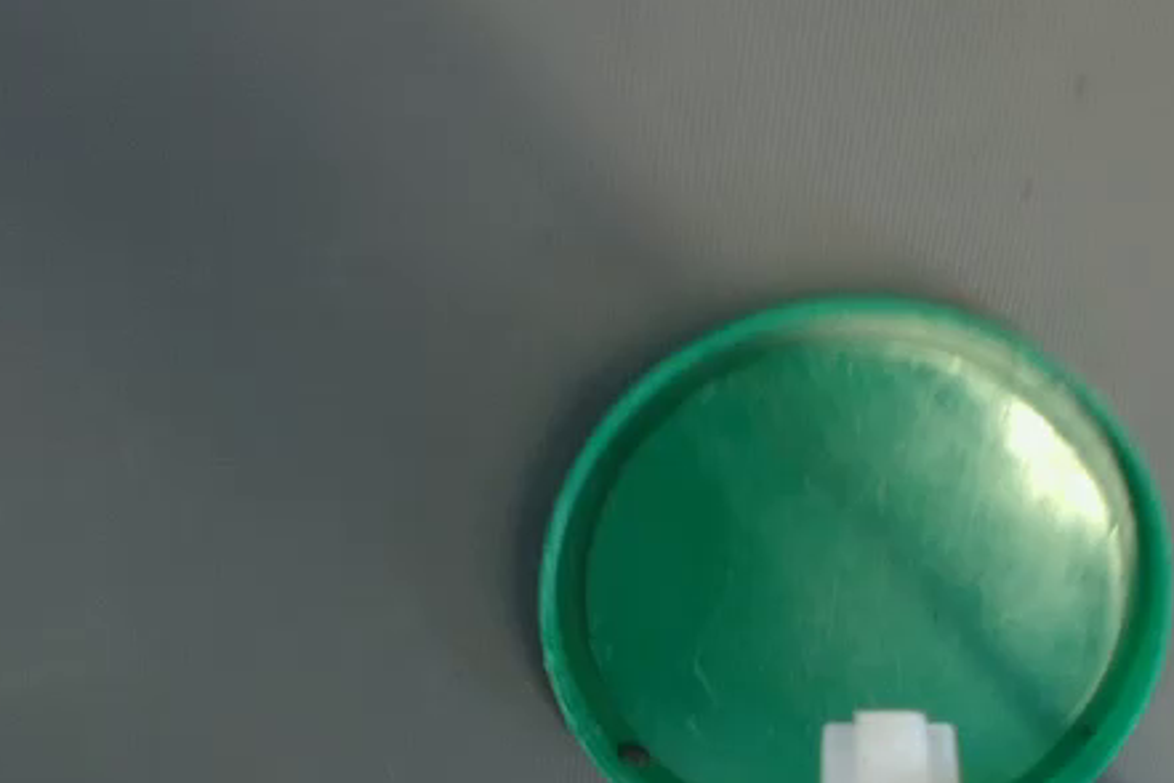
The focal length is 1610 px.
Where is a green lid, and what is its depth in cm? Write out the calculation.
Pixel: (853, 504)
Endpoints: (541, 604), (1167, 547)
Span in pixels = √((1167 − 541)² + (604 − 547)²) = 629 px
True span ≈ 8.5 cm
Depth = focal length × true span / span in pixels = 1610 × 8.5 / 629 = 21.8 cm
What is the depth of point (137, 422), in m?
0.205
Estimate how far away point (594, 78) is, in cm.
19.9
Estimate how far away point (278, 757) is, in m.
0.220
